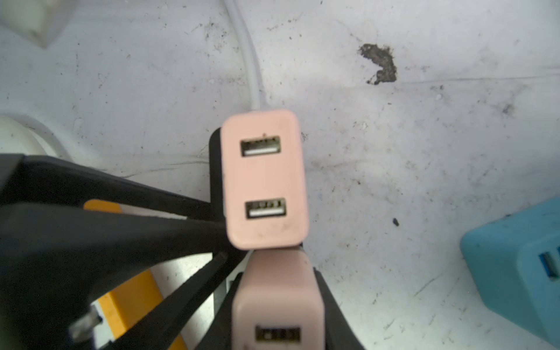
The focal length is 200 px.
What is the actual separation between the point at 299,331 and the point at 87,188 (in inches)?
3.79

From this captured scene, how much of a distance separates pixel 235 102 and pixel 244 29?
0.052 meters

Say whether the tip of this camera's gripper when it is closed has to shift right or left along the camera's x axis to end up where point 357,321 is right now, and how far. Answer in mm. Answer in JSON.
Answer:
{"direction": "right", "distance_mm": 53}

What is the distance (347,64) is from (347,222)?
4.08 inches

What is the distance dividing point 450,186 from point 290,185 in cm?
13.2

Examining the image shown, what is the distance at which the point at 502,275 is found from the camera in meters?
0.105

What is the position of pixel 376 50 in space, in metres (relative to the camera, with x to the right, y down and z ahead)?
(0.071, -0.079, 0.141)

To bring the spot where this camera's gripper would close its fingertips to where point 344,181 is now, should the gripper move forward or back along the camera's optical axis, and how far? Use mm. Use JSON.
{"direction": "forward", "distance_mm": 40}

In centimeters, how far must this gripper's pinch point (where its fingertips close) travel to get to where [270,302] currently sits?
4.4

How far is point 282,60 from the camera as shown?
144 mm

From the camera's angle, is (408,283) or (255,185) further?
(408,283)

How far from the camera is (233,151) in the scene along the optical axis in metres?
0.062

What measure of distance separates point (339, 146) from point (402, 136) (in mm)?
43

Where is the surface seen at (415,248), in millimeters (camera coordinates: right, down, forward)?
(91, 49, 129)

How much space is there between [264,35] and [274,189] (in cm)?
13.1

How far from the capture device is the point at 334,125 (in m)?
0.138

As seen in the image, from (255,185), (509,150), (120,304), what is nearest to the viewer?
(255,185)

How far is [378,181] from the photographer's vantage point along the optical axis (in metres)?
0.133

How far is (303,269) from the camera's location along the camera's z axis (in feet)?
0.225

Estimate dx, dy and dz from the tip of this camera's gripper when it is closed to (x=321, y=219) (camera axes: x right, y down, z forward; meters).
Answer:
(0.031, -0.018, 0.039)

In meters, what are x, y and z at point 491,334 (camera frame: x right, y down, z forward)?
(0.134, 0.096, 0.122)

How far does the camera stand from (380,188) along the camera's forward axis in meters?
0.133

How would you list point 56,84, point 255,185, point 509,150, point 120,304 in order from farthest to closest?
point 56,84
point 509,150
point 120,304
point 255,185

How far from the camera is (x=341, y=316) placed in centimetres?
6.8

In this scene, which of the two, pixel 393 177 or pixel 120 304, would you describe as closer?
pixel 120 304

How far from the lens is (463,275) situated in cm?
12.6
